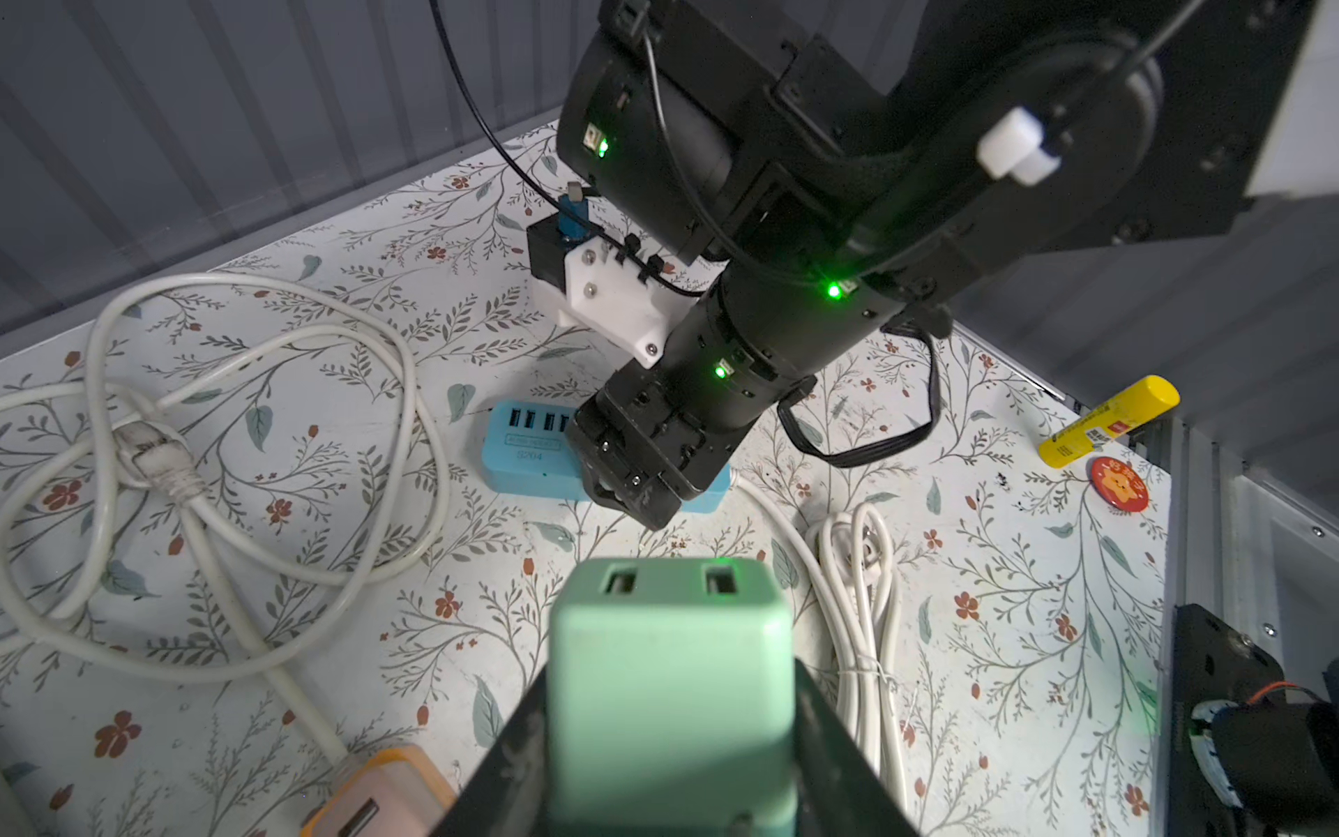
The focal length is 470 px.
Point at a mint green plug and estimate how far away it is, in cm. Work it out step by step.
Pixel: (671, 655)
Edges: (547, 698), (793, 696)
Size in pixels = sqrt((793 - 547)**2 + (698 - 696)**2) = 246 px
Actual size ~ 3.6 cm
Distance = focal length * actual size / size in pixels = 470 * 3.6 / 246 = 6.9 cm
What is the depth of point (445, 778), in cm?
22.9
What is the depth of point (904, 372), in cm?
43.7
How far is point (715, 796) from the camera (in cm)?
6.7
